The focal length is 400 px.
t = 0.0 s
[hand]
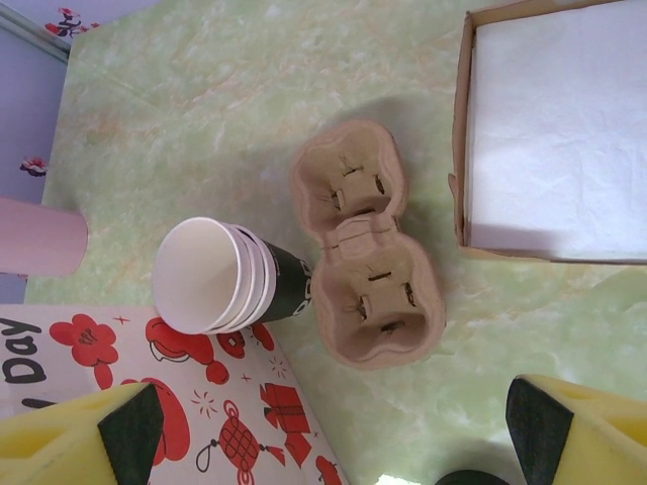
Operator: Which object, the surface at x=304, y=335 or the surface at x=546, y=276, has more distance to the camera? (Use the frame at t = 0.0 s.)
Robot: The surface at x=304, y=335
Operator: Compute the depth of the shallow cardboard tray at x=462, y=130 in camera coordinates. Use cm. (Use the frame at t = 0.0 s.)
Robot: Approx. 32.9cm
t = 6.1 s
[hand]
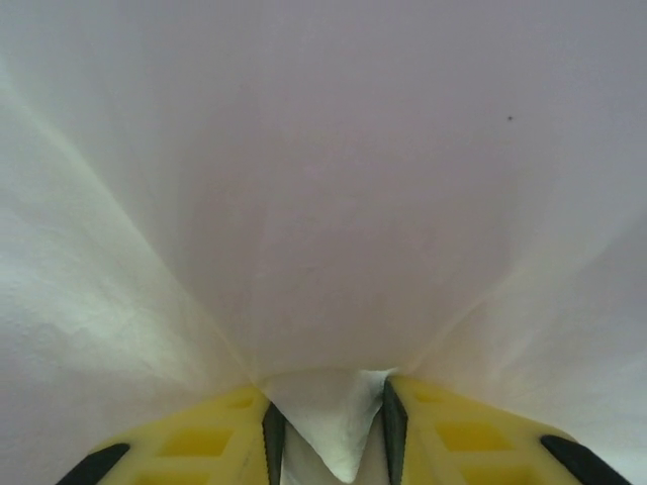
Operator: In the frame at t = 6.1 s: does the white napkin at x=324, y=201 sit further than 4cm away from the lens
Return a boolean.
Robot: True
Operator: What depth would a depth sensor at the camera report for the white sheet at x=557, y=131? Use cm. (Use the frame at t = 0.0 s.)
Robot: Approx. 30.8cm
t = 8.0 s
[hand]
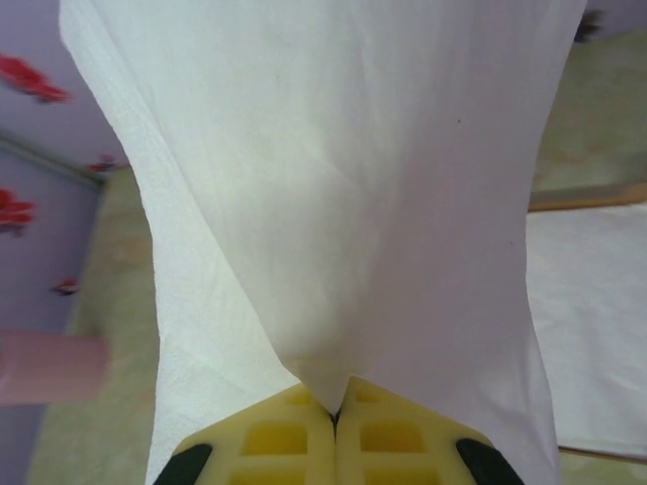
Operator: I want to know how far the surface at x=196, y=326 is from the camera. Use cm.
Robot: Approx. 13.1cm
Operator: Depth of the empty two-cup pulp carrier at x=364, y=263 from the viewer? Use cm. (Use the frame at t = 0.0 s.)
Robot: Approx. 33.9cm
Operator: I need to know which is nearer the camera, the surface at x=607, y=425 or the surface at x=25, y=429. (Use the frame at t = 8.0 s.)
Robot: The surface at x=607, y=425
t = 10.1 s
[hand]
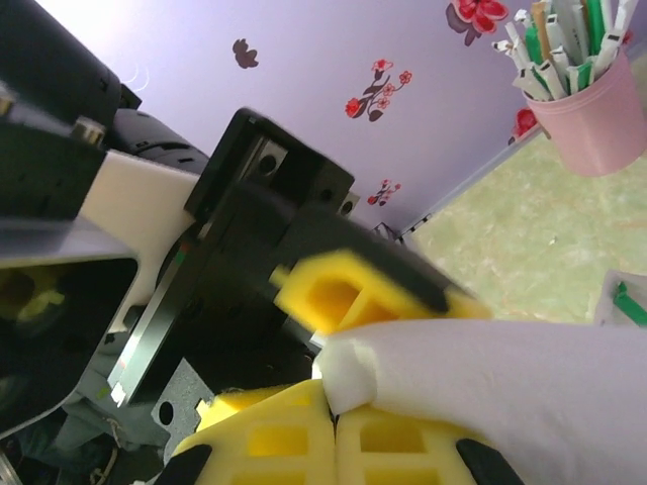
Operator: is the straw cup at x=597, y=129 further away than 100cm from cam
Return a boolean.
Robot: False
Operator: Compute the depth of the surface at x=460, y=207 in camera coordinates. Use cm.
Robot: Approx. 69.3cm
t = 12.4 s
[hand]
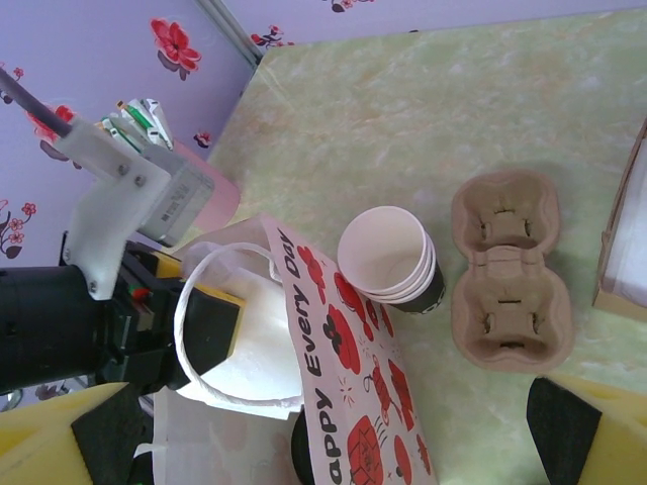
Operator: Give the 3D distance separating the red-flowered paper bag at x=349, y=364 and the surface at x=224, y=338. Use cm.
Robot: Approx. 10.9cm
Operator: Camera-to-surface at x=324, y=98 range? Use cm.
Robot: Approx. 71.9cm
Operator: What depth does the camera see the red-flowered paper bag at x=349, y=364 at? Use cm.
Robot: Approx. 29.7cm
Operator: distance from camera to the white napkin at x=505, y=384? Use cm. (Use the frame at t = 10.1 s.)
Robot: Approx. 6.3cm
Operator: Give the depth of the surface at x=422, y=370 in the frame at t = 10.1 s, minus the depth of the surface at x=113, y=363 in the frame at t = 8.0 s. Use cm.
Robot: -56.7cm
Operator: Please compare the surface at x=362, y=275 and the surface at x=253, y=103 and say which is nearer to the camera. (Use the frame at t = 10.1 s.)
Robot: The surface at x=362, y=275
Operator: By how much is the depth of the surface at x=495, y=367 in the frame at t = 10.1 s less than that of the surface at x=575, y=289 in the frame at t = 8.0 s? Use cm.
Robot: 27.4cm
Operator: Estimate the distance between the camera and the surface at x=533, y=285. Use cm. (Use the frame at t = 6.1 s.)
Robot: Approx. 8.3cm
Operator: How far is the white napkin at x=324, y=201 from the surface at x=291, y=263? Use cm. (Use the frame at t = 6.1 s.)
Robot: Approx. 1.4cm
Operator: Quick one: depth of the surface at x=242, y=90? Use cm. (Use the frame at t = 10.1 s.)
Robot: Approx. 58.8cm
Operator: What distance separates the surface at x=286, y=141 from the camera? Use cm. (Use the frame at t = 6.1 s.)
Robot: Approx. 7.1cm
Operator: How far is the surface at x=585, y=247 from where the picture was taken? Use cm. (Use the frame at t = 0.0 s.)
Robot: Approx. 28.7cm
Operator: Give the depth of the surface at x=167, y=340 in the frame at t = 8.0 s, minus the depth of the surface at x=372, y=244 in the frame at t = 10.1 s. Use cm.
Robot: 5.1cm
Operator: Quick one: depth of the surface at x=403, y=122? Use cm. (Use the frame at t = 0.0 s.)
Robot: Approx. 39.4cm
